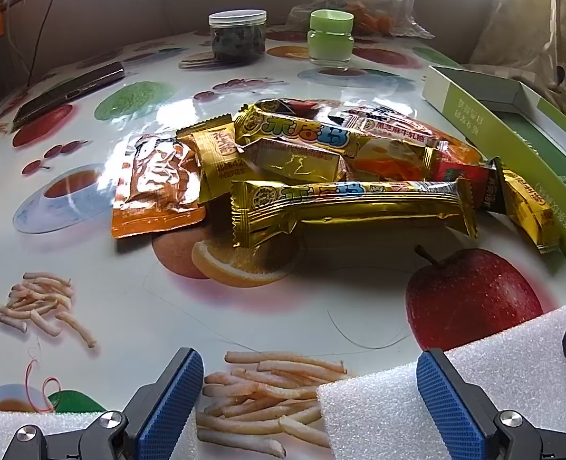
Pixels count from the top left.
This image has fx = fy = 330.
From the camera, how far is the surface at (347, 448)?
~9.1 cm.
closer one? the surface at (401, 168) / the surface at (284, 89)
The surface at (401, 168).
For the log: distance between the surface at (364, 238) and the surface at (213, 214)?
~8.0 cm.
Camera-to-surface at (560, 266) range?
~14.9 cm.
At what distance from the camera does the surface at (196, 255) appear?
~15.4 cm.
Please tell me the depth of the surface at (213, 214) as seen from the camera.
~17.2 cm.
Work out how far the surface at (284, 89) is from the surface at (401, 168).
~16.4 cm.
